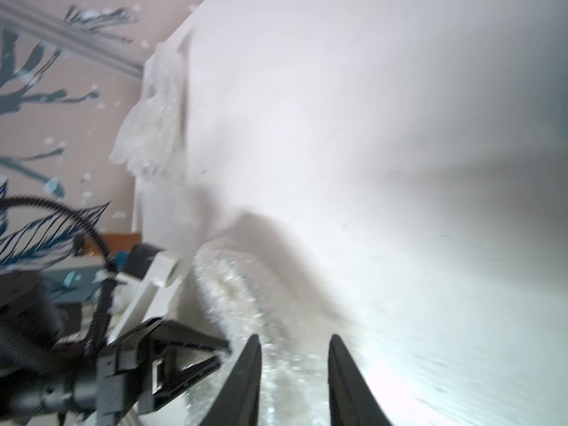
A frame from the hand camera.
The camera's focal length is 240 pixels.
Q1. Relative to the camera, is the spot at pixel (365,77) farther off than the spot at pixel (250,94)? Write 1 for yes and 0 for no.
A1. 0

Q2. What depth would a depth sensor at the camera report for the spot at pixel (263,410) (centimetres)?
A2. 19 cm

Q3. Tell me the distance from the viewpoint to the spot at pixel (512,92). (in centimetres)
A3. 12 cm

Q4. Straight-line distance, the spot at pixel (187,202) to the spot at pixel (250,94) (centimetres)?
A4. 19 cm

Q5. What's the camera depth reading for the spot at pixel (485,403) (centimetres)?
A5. 13 cm

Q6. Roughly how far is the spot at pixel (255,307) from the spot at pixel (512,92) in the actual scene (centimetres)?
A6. 21 cm

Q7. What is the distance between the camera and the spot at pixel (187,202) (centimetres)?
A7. 38 cm

